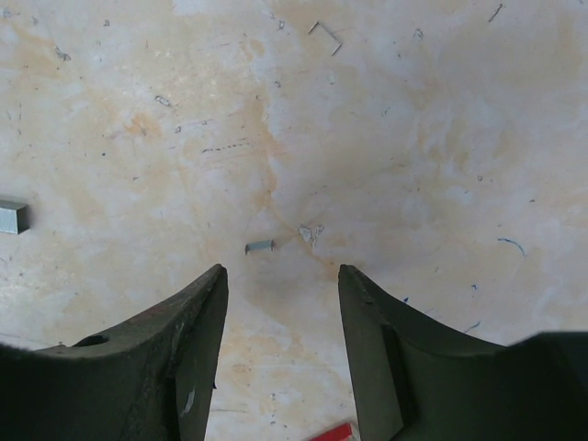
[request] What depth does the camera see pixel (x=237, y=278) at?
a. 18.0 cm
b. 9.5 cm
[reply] a. 18.0 cm
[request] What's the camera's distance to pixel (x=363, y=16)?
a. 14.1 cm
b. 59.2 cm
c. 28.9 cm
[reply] a. 14.1 cm
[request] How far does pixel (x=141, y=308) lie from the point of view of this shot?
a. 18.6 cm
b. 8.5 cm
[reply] a. 18.6 cm
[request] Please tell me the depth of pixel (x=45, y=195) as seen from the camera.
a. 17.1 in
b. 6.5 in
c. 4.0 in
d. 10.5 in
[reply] b. 6.5 in
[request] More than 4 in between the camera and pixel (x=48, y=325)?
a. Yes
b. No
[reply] a. Yes
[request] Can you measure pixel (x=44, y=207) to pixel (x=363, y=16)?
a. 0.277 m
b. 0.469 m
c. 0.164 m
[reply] c. 0.164 m
